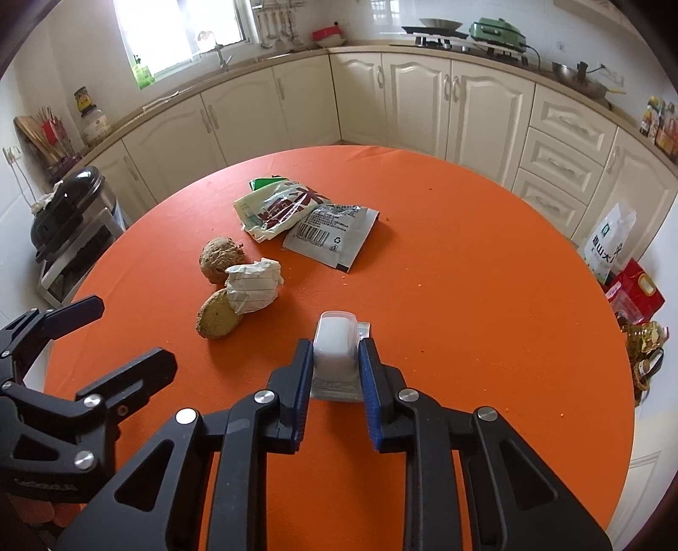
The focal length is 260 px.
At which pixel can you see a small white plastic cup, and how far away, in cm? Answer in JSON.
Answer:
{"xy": [335, 346], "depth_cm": 11.7}

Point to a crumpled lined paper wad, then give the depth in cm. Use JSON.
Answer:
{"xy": [254, 285], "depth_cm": 15.6}

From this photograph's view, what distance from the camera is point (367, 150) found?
288 mm

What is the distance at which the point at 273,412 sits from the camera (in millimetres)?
75

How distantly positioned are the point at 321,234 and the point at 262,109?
1.46 m

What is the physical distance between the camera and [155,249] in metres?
0.24

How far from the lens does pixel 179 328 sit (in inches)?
6.72

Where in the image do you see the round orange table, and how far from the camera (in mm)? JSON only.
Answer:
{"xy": [466, 297], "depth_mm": 156}

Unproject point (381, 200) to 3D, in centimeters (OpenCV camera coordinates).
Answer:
(4.4, -7.1, 22.5)

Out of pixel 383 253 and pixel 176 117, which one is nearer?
pixel 383 253

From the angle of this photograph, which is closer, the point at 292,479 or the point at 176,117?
the point at 292,479

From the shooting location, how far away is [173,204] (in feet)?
0.95

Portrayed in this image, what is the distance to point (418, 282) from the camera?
6.63 inches

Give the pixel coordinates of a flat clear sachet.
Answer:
[339,388]

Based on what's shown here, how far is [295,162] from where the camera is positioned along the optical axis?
292 millimetres

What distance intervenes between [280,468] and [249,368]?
0.06 meters

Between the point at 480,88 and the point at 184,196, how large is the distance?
1302mm

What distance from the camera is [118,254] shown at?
9.75 inches

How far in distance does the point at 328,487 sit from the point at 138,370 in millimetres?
113

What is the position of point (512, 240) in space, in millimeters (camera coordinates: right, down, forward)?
(150, -32, 179)
